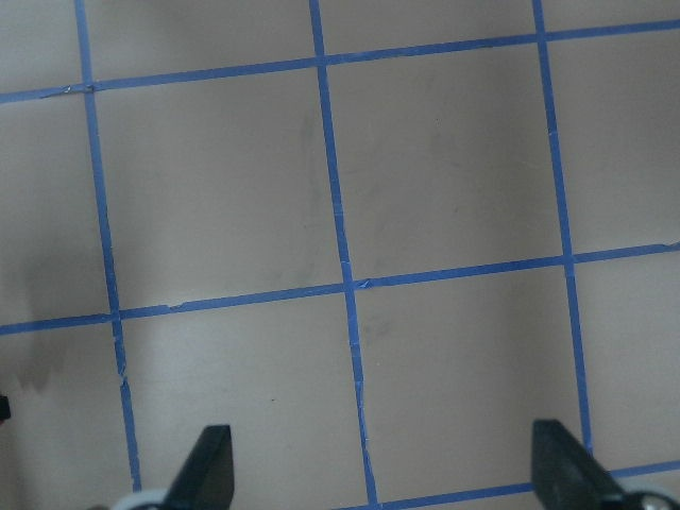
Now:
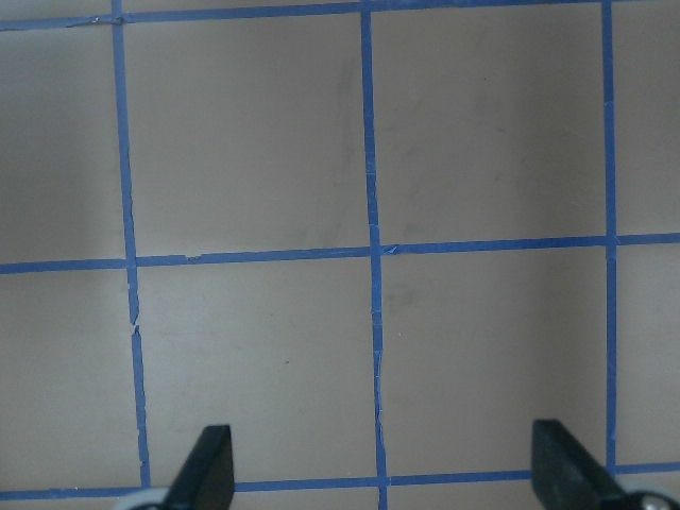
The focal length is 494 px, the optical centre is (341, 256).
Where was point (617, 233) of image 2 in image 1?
[573, 252]
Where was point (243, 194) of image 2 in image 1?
[219, 243]
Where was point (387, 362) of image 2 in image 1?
[368, 392]
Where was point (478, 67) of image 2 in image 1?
[430, 109]
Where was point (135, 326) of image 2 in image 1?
[123, 377]
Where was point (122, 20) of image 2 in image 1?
[93, 88]
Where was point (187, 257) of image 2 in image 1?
[169, 307]
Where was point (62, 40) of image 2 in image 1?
[37, 111]
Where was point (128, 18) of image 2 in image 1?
[98, 86]
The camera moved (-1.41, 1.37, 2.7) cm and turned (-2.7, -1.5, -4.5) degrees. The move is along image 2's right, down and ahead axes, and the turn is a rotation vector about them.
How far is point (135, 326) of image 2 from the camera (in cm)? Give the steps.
In image 1: (123, 377)
Lens distortion: small
Corrected for the turn = (123, 377) rotated by (2.7, 1.5, 4.5) degrees = (133, 335)
Disparity in y = 335 - 326 = 9 px, too small to triangulate
Estimated depth: about 49.3 cm
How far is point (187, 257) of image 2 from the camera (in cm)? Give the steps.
In image 1: (169, 307)
Lens distortion: small
Corrected for the turn = (169, 307) rotated by (2.7, 1.5, 4.5) degrees = (181, 270)
Disparity in y = 270 - 257 = 13 px
Pixels from centre = 270 - 256 = 14 px
Depth = (focal length * move down - pixels from centre * move ahead) / disparity = (494 * 1.37 - 14 * 2.7) / 13 = (676.78 - 37.8) / 13 = 638.98 / 13 = 49.2 cm
